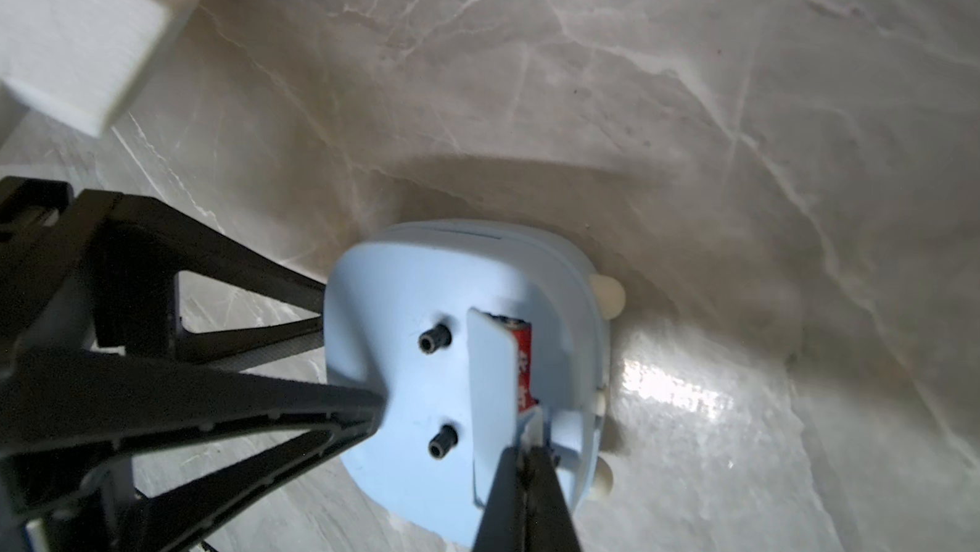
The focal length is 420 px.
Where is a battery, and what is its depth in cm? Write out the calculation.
Position in the image: (521, 331)
Opposite edges: (510, 317), (534, 405)
Apparent size = √((534 − 510)² + (405 − 317)²) = 91 px
Actual size ≈ 2.3 cm
Distance = focal length × actual size ÷ apparent size = 420 × 2.3 ÷ 91 = 10.6 cm
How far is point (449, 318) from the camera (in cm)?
11.8
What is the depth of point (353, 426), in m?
0.128
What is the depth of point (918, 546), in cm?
11.5
